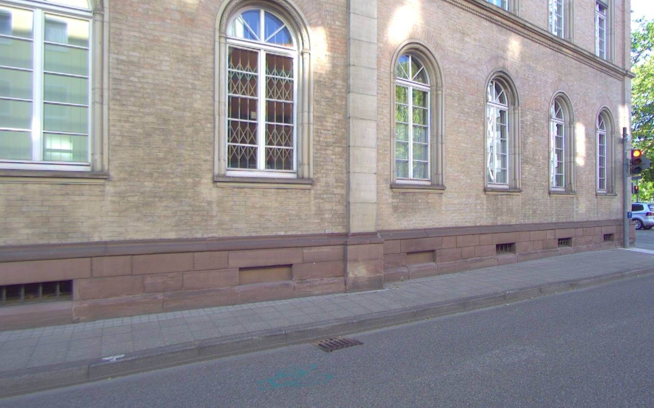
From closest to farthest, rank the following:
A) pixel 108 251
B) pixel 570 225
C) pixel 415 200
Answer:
pixel 108 251 → pixel 415 200 → pixel 570 225

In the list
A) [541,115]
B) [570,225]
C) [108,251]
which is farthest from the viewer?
[570,225]

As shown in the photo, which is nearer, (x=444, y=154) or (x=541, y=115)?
(x=444, y=154)

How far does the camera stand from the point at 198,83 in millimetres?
5929

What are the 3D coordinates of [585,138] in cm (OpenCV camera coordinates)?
(821, -201, 1252)

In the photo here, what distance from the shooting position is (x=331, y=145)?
6850mm

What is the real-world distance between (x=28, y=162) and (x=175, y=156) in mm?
1689

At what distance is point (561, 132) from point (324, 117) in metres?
8.91

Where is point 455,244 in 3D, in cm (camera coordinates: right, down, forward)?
(281, 85, 881)

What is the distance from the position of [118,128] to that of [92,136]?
309mm

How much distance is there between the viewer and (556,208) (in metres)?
11.5

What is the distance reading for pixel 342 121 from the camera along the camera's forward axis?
22.8 feet

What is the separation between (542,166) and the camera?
11.0 m

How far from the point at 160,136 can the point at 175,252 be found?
5.09 ft

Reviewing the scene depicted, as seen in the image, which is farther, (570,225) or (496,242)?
(570,225)

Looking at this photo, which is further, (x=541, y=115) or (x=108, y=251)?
(x=541, y=115)

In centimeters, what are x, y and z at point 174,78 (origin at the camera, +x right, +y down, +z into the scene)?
(-214, -170, 586)

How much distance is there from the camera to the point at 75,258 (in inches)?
208

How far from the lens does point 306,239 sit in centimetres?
659

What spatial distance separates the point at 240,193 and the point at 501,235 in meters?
6.72

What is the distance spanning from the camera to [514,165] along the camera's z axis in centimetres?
1026

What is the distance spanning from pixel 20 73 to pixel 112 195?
6.72 feet

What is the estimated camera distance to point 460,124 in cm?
900
